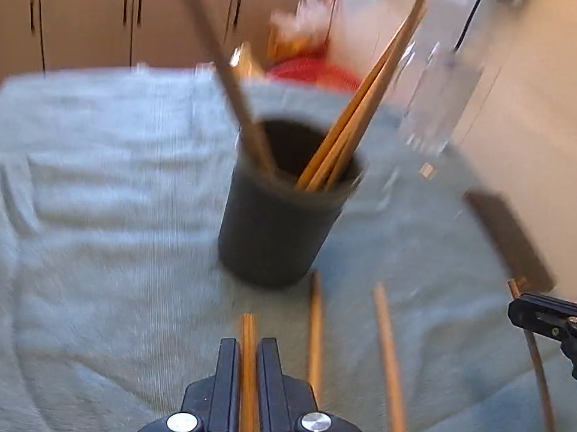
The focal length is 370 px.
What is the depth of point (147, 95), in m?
0.430
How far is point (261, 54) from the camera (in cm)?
133.5
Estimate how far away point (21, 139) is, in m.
0.330
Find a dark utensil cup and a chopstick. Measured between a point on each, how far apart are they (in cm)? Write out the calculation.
Dark utensil cup: at (273, 232), depth ≈ 22.6 cm
Chopstick: at (253, 137), depth ≈ 18.8 cm
Offset in the image plane ≈ 5.0 cm
Depth offset = 22.6 − 18.8 = 3.8 cm
Total distance = √(offset in the image plane² + depth offset²) = √(5.0² + 3.8²) = 6.3 cm
